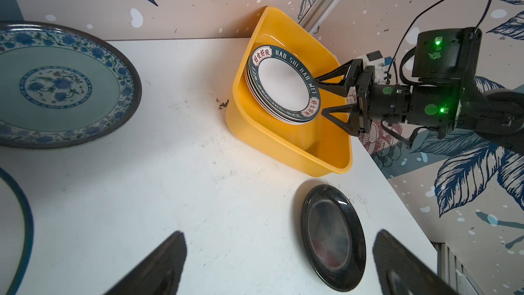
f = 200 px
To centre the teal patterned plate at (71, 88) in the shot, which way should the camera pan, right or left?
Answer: left
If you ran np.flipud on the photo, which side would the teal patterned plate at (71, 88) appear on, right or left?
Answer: left
